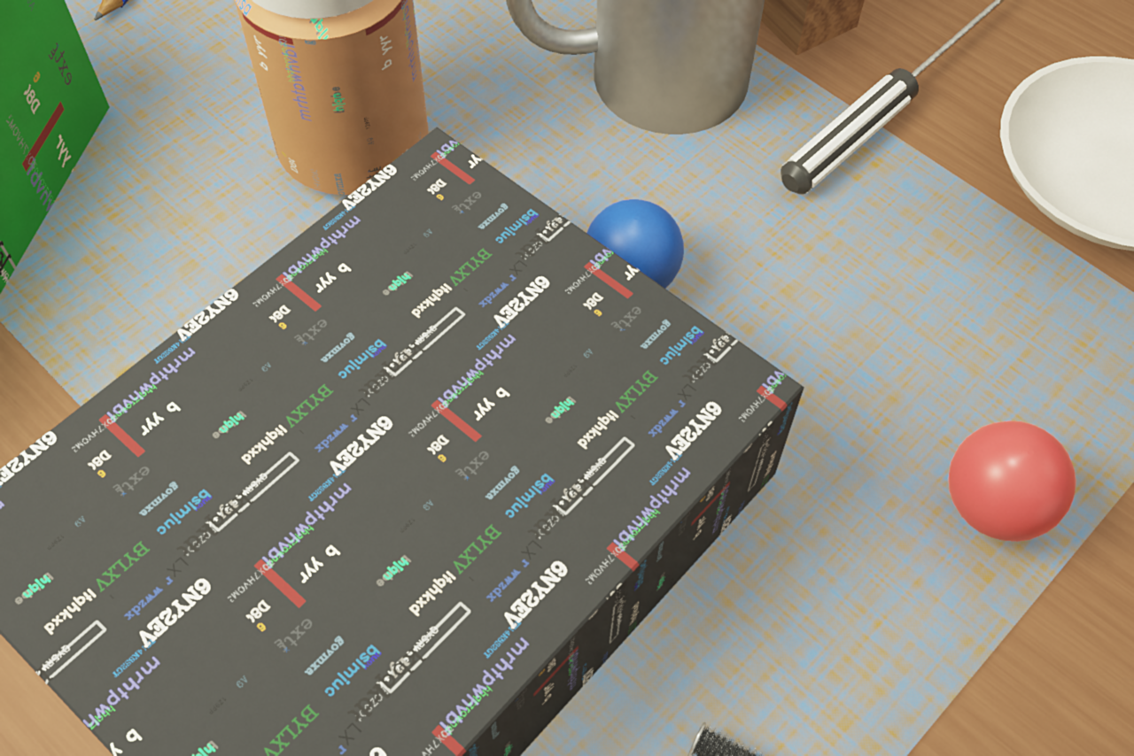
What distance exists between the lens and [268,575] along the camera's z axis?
0.356m

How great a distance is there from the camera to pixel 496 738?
351mm

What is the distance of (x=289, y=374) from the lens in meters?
0.391

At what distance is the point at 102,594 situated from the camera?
352 mm

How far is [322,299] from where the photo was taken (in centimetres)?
40.5

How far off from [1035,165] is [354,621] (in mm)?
333

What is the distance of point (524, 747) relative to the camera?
0.386 meters

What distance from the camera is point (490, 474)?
37.3 centimetres

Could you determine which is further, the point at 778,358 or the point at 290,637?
the point at 778,358

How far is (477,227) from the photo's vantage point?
421 millimetres

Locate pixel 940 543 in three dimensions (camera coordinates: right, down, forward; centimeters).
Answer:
(12.7, 5.6, 42.9)

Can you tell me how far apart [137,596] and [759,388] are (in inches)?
7.54

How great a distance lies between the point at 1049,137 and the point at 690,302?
170mm

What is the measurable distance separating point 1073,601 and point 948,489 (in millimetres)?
54

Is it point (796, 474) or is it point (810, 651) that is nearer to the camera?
point (810, 651)

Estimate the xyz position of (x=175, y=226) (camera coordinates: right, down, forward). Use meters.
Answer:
(-0.153, -0.060, 0.496)

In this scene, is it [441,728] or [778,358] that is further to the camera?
[778,358]
